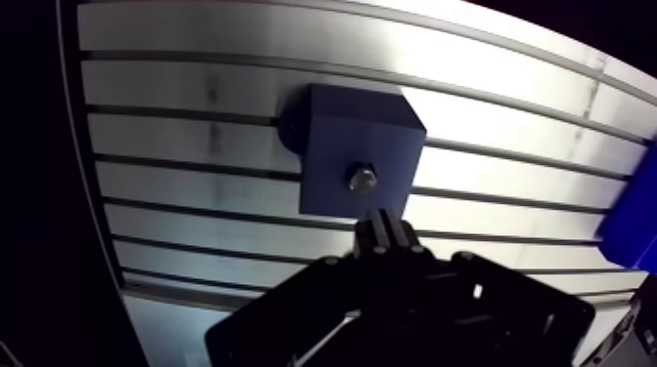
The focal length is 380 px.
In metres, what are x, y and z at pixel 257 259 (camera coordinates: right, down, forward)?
(-0.059, 0.075, 0.384)

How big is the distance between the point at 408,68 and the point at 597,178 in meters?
0.263

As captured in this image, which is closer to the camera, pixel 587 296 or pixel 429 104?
pixel 429 104

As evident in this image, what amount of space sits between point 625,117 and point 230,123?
15.68 inches

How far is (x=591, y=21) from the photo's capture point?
243 mm

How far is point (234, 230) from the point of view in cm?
36.2

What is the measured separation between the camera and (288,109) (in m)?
0.293

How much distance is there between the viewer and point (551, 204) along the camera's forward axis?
0.356m

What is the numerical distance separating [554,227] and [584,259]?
3.96 inches

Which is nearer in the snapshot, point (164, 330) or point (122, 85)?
point (122, 85)

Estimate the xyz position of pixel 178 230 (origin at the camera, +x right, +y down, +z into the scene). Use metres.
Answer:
(-0.138, 0.044, 0.362)

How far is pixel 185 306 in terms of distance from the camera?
1.338 feet

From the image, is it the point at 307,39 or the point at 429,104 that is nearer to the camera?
the point at 307,39

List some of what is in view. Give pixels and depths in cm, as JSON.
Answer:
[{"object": "dark blue block", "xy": [332, 132], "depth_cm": 23.1}]

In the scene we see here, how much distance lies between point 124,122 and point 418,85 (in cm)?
25.3

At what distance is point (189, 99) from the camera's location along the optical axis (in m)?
0.288

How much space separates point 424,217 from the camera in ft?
1.163

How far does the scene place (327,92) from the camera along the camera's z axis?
0.266m
